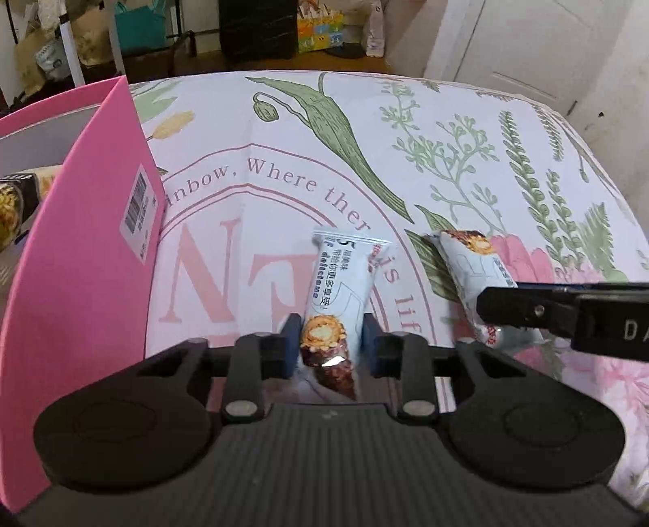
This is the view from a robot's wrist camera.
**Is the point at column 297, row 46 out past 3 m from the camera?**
no

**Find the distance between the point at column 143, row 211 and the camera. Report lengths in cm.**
Somewhere near 15.7 cm.

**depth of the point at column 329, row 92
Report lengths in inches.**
The depth is 11.9 in.

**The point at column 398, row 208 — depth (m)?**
Approximately 0.217 m.

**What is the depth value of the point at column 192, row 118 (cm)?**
Roughly 26.1 cm.

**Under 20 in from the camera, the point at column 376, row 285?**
yes

